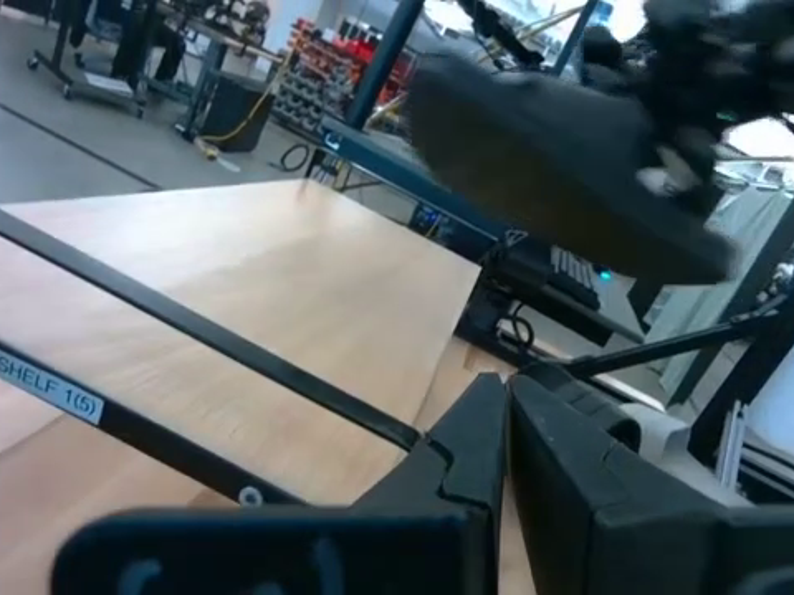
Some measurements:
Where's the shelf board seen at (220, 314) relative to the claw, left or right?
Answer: Left
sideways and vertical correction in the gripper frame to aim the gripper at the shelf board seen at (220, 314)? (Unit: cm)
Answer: Left 11.2 centimetres, down 2.8 centimetres
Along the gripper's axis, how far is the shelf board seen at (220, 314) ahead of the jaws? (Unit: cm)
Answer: 11.9 centimetres
